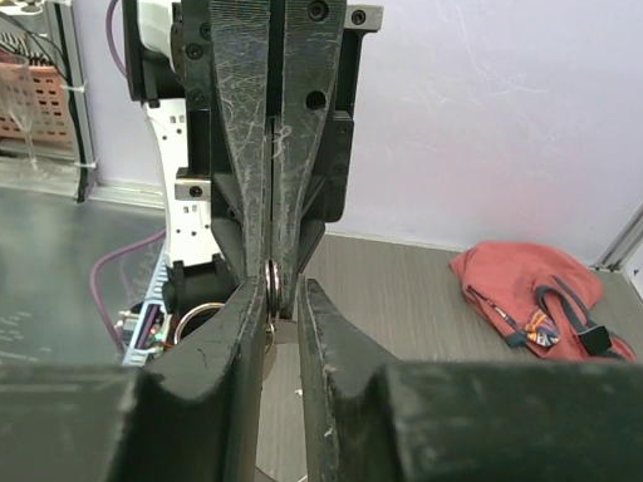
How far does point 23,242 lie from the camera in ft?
2.437

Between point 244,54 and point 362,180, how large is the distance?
2.374ft

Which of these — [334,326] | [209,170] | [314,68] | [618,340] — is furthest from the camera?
[618,340]

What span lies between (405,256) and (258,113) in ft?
2.405

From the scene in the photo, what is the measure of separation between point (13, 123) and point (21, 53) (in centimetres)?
15.0

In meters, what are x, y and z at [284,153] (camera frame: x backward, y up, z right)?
(-0.175, 0.031, -0.013)

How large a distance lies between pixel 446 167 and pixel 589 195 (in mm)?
268

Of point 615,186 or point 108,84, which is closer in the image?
point 108,84

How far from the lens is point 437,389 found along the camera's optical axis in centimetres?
3.4

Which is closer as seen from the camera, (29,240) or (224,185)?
(224,185)

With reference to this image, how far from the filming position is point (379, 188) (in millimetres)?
900

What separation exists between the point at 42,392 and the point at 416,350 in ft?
2.417

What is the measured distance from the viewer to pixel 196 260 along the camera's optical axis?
1.888ft

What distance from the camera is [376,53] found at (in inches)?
29.01

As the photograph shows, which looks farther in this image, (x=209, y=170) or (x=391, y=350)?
(x=391, y=350)

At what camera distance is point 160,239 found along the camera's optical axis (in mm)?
805

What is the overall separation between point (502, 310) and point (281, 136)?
26.97 inches

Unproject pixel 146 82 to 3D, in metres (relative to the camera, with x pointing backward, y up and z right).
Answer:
(-0.520, 0.173, -0.191)

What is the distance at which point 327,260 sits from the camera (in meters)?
0.841

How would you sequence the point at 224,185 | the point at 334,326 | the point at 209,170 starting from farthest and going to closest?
the point at 209,170, the point at 224,185, the point at 334,326

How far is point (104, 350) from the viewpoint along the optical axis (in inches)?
25.07

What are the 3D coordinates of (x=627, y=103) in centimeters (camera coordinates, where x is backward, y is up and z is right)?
(-78.9, 21.4, 47.5)

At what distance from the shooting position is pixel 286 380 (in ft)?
2.160
